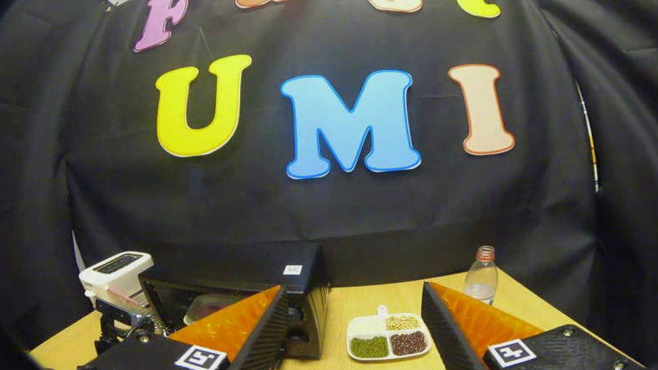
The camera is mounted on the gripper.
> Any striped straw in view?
Nope
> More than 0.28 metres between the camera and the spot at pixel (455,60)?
Yep
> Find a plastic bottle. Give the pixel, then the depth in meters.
(481,277), 0.355 metres
